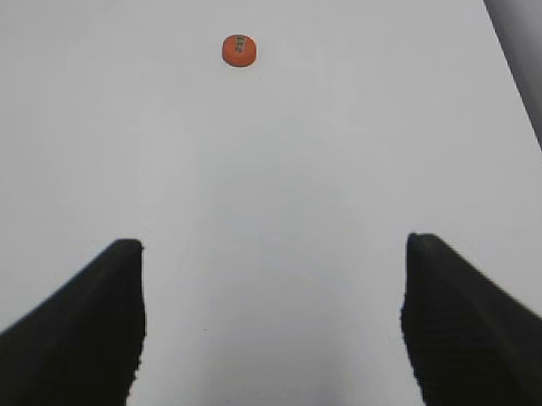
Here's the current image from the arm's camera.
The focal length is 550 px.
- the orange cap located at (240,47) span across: 2.8 cm.
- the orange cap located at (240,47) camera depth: 45.2 cm.
